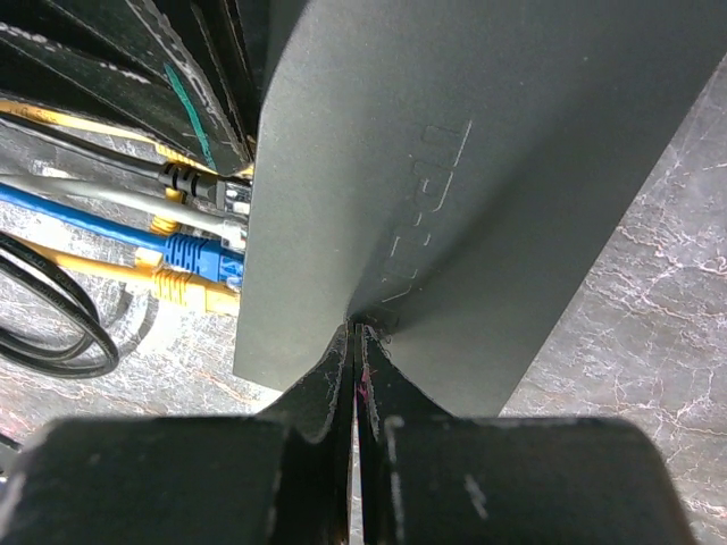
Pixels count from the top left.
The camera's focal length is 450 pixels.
the surface at (292, 183)-to-surface at (38, 325) depth gap ... 0.102 metres
the surface at (385, 39)-to-surface at (50, 237) depth gap ... 0.091 metres
the surface at (356, 218)-to-surface at (24, 372) depth gap ... 0.127 metres
real distance the surface at (385, 39) to the surface at (163, 382) ... 0.201 metres
the surface at (163, 382) distance from lens ... 0.231 metres
